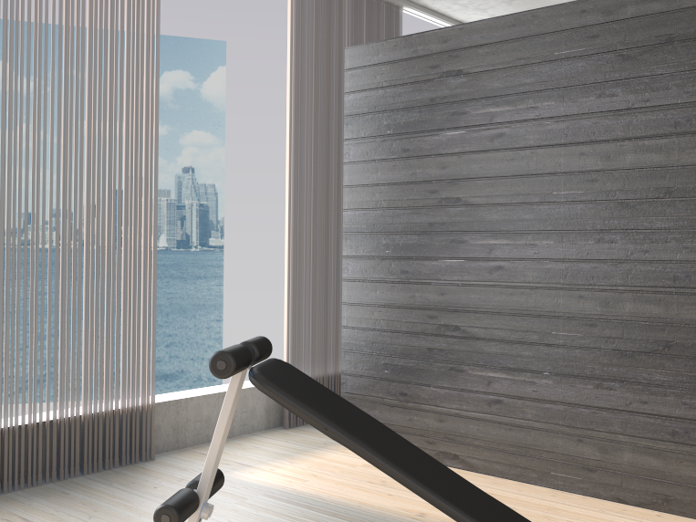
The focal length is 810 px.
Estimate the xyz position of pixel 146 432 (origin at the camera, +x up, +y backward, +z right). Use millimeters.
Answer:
(-842, -3992, -994)

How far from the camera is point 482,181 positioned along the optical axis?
382 cm

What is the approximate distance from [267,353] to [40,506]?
132 centimetres

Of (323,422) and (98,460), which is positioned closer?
(323,422)

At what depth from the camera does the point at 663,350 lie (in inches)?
130

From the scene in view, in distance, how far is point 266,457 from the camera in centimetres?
407

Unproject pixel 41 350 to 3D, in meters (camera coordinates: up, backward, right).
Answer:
(-0.39, -3.53, -1.34)

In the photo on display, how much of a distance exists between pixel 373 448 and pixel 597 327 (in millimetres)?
1541

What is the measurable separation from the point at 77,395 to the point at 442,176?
2.00 m

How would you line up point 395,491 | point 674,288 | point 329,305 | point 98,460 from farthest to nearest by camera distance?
point 329,305
point 98,460
point 395,491
point 674,288

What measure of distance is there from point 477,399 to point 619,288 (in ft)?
2.85

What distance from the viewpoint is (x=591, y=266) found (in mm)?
3482

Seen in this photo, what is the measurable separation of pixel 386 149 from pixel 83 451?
2.08m

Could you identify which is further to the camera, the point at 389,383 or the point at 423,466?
the point at 389,383

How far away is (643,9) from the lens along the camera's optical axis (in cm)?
333

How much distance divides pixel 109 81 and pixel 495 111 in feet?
5.97

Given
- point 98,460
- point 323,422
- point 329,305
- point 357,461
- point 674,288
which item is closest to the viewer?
point 323,422

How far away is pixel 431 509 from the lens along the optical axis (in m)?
3.29

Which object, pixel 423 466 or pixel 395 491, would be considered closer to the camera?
pixel 423 466

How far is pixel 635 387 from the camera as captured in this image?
3.36 metres

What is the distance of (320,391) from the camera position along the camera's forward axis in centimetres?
256

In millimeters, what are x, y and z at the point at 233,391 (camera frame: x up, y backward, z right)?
(-401, -2504, -355)

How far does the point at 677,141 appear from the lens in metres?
3.25
